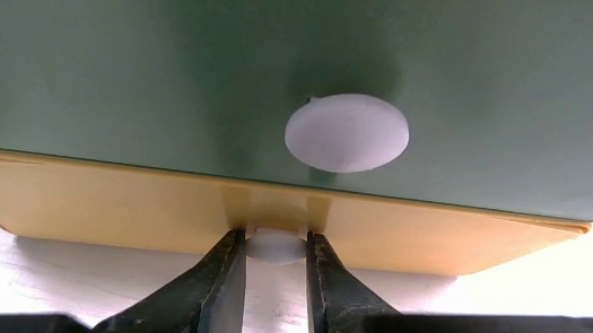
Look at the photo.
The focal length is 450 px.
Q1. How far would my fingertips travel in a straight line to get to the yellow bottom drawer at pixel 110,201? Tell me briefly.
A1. The yellow bottom drawer at pixel 110,201 lies roughly 5.4cm from the fingertips.

